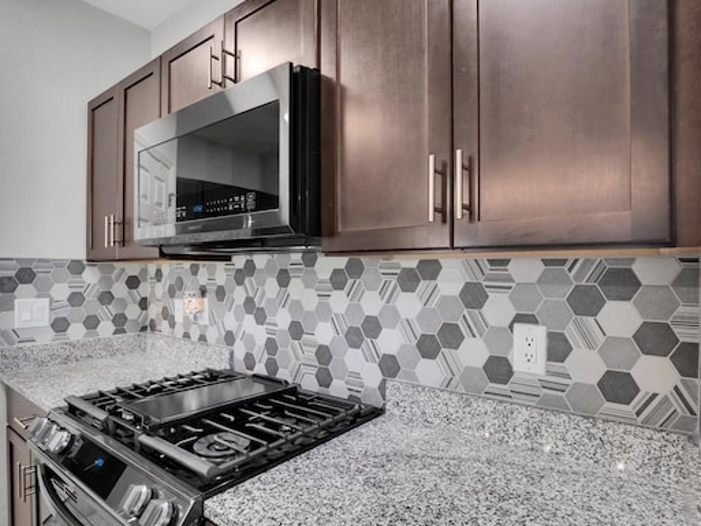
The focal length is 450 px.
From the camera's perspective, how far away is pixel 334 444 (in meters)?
1.12

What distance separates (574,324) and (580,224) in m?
0.41

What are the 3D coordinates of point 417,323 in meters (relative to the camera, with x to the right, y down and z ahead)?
(0.20, 0.18, 1.35)

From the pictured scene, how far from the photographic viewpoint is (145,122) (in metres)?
1.78

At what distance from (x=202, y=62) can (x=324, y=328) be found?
999 millimetres

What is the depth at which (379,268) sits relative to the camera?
1441 millimetres

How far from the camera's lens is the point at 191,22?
2.17 metres

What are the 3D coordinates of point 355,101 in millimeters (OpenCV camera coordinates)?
(13, -396, 1110)

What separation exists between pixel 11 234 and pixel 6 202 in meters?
0.14

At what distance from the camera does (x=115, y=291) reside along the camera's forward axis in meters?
2.33

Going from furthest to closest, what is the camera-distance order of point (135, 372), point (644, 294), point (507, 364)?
1. point (135, 372)
2. point (507, 364)
3. point (644, 294)

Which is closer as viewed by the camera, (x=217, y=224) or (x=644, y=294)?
(x=644, y=294)

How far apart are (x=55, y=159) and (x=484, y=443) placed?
219 centimetres

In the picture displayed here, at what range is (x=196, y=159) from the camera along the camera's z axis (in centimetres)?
141

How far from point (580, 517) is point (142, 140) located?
1.68 metres

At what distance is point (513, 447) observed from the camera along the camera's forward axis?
1.14 meters

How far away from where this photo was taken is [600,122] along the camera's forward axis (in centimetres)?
76

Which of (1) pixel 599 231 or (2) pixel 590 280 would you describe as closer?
(1) pixel 599 231

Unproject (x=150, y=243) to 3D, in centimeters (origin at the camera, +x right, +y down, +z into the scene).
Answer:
(-70, -7, 158)

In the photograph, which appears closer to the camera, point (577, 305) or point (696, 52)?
point (696, 52)

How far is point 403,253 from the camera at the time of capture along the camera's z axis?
1038 mm

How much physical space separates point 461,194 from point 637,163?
11.8 inches

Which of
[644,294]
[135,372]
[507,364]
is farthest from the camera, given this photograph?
[135,372]
